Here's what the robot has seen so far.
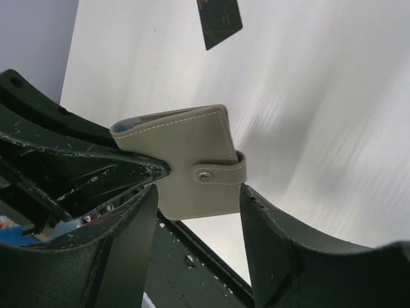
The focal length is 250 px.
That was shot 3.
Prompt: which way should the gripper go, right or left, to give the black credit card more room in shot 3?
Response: left

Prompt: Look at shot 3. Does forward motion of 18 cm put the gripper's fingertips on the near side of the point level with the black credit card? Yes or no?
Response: yes

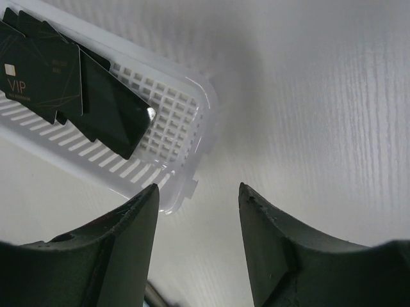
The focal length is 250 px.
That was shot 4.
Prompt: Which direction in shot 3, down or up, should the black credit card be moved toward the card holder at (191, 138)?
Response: down

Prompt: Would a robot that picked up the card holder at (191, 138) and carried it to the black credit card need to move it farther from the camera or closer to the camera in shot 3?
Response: farther

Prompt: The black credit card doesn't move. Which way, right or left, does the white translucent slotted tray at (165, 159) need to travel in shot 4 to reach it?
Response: left

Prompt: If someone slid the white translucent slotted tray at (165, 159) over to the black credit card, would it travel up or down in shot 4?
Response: up

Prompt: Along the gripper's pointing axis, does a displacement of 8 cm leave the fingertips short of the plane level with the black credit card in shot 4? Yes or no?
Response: yes

